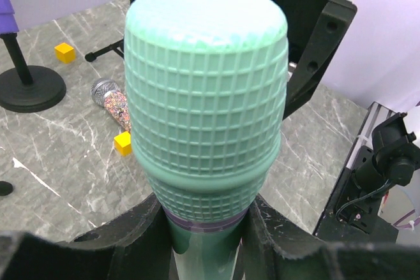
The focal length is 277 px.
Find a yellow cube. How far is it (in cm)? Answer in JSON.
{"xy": [122, 143], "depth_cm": 43.5}
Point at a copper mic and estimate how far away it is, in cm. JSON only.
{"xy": [112, 102], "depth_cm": 46.4}
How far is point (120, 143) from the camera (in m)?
0.43
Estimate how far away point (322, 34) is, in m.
0.20
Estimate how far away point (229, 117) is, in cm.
6.2
